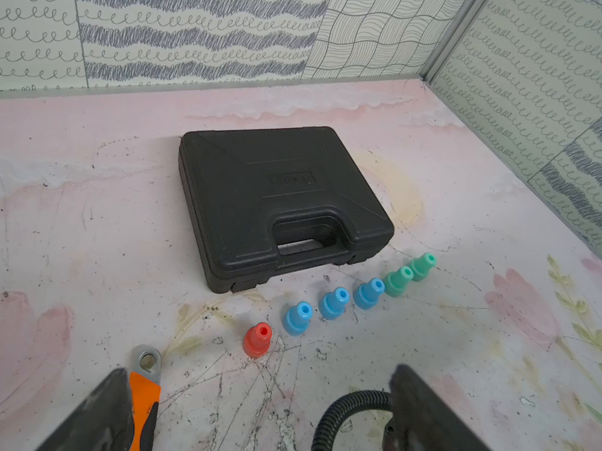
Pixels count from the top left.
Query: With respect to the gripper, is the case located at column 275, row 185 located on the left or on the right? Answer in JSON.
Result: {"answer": "right"}
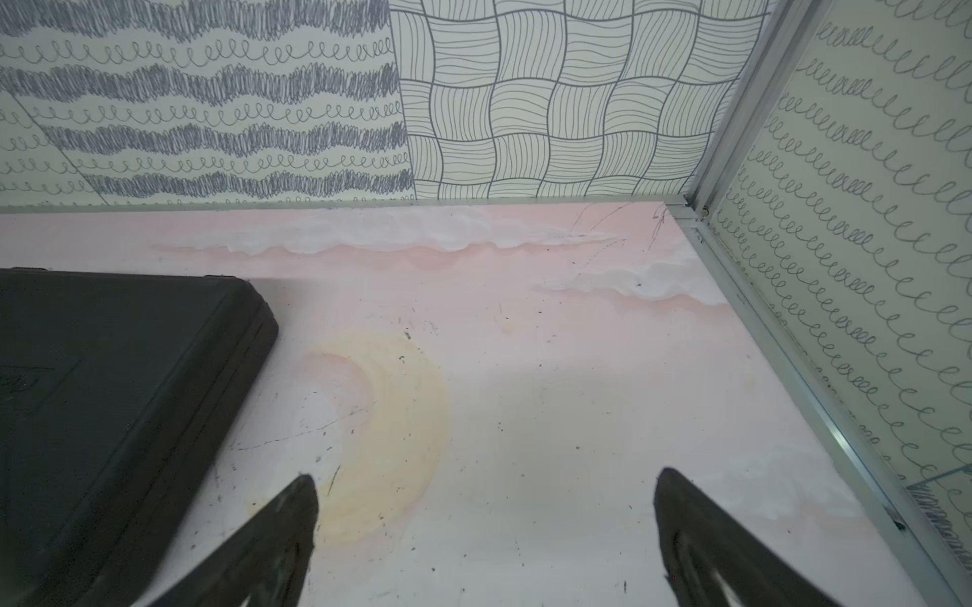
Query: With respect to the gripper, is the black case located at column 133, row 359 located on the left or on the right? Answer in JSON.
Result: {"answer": "left"}
